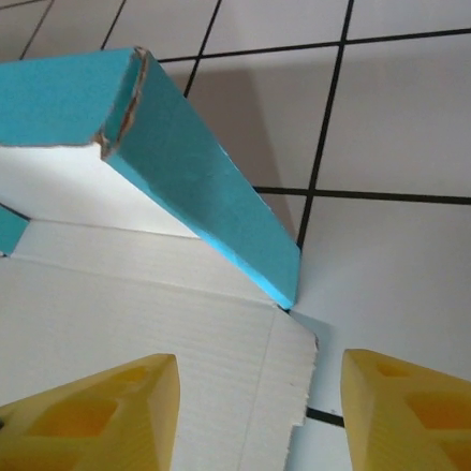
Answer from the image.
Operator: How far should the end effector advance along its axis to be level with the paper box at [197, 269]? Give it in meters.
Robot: Looking down the gripper's axis, the fingertips are behind the paper box at [197, 269] by 0.12 meters.
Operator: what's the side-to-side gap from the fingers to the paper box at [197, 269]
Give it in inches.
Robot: Centering the tool tip on the paper box at [197, 269] calls for a sideways translation of 1 inch left.
